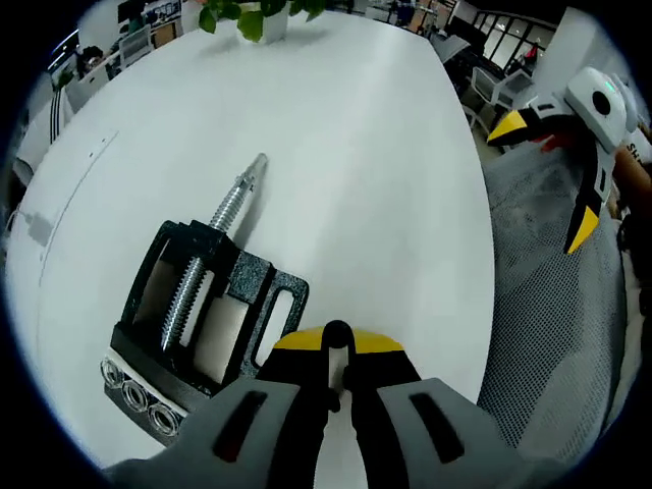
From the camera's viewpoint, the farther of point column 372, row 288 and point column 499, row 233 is point column 499, row 233.
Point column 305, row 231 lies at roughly 167 millimetres from the camera.
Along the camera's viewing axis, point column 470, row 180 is 241 millimetres out.
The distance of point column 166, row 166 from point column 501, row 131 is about 330 millimetres.
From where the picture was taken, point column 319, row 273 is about 156 millimetres away.
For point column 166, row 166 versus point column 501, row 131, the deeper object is point column 166, row 166.
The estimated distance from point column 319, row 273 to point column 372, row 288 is 42 millimetres.
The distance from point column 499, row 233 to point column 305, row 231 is 237 millimetres.
